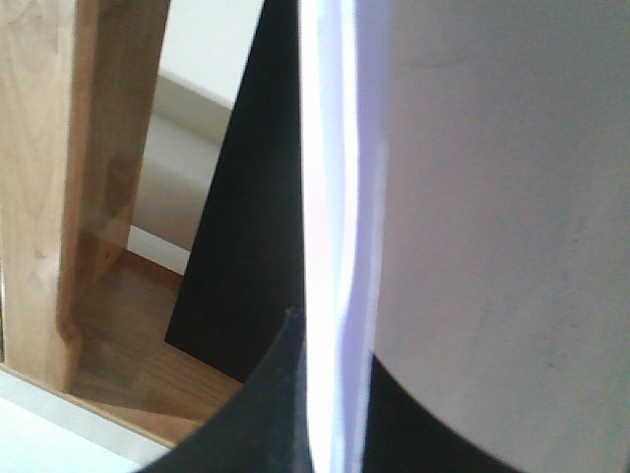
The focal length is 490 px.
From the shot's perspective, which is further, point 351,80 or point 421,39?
point 421,39

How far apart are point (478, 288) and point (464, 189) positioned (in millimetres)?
54

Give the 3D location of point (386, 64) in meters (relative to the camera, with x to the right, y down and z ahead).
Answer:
(0.034, -0.074, 0.231)

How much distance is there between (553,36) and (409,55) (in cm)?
6.4

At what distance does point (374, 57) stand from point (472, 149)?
0.217ft

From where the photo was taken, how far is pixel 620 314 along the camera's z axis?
263 mm

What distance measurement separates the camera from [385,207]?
26.3 cm

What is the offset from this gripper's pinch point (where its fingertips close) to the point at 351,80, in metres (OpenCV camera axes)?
(0.011, -0.073, 0.029)

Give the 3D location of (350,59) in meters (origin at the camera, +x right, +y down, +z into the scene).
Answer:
(0.010, -0.045, 0.134)

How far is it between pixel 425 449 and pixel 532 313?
22.1 centimetres

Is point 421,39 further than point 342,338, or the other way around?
point 421,39

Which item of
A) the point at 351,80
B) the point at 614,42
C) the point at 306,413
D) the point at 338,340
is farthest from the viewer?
the point at 614,42

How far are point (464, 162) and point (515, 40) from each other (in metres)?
0.06

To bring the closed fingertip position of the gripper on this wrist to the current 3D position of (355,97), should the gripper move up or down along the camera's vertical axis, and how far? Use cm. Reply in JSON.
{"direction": "up", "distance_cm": 7.6}

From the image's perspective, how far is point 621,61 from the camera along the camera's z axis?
0.23m

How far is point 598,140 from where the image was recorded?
24.0cm

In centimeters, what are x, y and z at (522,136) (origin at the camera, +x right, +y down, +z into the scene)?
(10.1, -4.2, 23.8)

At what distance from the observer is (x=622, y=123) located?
0.770 ft

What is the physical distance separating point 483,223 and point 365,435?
0.664 feet

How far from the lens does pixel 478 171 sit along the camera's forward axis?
0.803 feet

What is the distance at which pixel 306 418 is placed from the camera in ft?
0.26

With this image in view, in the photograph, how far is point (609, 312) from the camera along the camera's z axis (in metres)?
0.27

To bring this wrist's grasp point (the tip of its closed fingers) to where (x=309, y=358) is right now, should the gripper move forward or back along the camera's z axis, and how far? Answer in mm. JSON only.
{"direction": "back", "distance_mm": 22}

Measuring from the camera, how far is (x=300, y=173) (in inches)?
11.72

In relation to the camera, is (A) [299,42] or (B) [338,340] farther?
(A) [299,42]

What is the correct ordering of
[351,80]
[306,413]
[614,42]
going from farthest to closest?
[614,42], [351,80], [306,413]

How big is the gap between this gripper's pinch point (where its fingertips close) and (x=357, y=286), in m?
0.12
